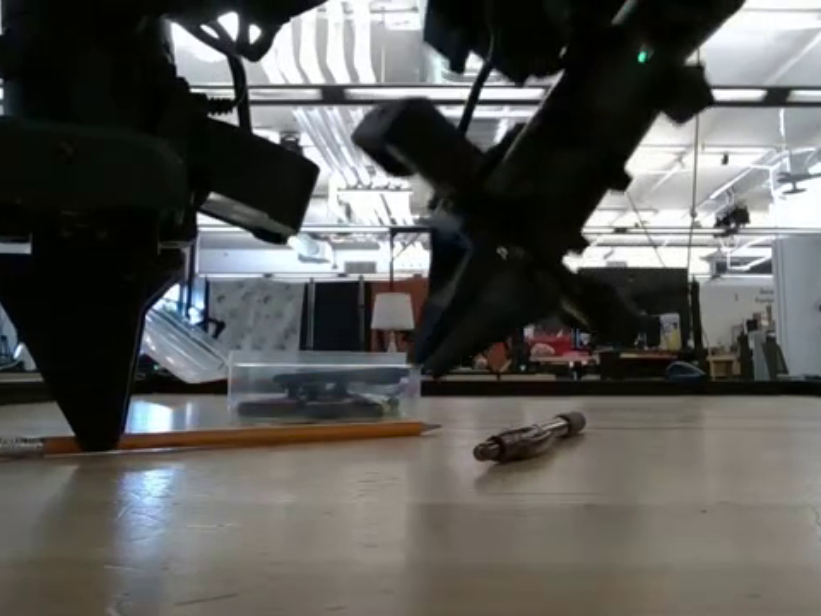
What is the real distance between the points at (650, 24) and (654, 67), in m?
0.044
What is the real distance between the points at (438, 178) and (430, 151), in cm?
1.2
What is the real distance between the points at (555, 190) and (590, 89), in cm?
5.5
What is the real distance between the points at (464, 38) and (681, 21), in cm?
11.6
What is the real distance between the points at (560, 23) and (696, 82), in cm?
8.1
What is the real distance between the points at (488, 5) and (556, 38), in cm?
3.8
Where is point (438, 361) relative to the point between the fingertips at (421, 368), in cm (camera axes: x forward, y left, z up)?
0.0, -0.9, 0.3
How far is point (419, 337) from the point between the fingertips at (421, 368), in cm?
1.7
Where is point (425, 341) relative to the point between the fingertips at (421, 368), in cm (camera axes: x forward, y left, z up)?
-1.2, -0.3, 1.5
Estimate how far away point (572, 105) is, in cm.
27.7
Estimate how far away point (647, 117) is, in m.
0.288
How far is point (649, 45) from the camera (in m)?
0.279
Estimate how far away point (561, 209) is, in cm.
27.3
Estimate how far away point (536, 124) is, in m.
0.284
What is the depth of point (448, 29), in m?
0.295
